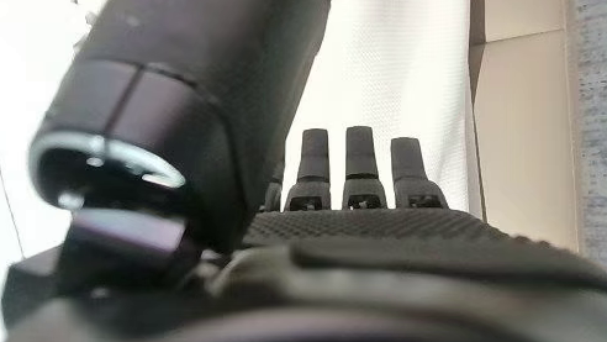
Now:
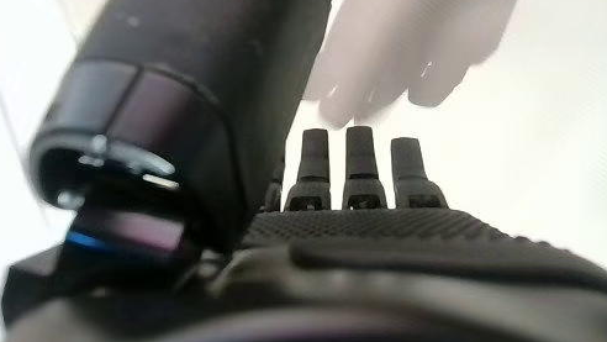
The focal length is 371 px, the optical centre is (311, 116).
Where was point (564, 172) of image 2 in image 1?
[339, 89]
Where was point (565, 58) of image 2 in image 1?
[355, 0]
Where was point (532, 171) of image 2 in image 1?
[316, 84]
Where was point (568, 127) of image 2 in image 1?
[347, 55]
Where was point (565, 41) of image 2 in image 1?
out of view
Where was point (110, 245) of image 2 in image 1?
on the gripper
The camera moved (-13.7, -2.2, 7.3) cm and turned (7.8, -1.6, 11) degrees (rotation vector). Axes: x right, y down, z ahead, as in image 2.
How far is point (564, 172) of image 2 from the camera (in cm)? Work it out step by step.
Match in image 1: (339, 89)
Lens distortion: small
Corrected for the turn = (339, 89) rotated by (-7.8, 1.6, -11) degrees = (349, 133)
Disparity in x = 349 − 564 = -215 px
Pixels from centre = 349 − 311 = 38 px
Depth = (focal length × move right − pixels from centre × move ahead) / disparity = (371 × (-13.7) − 38 × 7.3) / (-215) = (-5082.7 − 277.4) / (-215) = -5360.1 / (-215) = 24.9 cm
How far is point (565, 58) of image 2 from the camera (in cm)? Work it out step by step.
Match in image 1: (355, 0)
Lens distortion: small
Corrected for the turn = (355, 0) rotated by (-7.8, 1.6, -11) degrees = (346, 46)
Disparity in x = 346 − 565 = -219 px
Pixels from centre = 346 − 311 = 35 px
Depth = (focal length × move right − pixels from centre × move ahead) / disparity = (371 × (-13.7) − 35 × 7.3) / (-219) = (-5082.7 − 255.5) / (-219) = -5338.2 / (-219) = 24.4 cm
